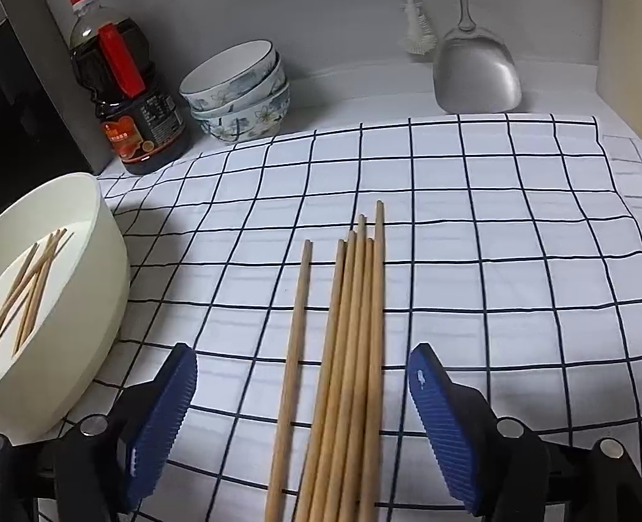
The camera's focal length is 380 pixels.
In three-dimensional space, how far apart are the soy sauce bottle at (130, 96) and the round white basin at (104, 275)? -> 253 mm.
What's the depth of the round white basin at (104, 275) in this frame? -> 241 mm.
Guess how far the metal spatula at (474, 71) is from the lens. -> 316 mm.
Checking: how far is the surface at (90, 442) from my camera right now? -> 64 mm.
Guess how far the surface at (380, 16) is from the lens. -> 369 mm.
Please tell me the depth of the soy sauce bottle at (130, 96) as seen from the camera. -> 373 mm.
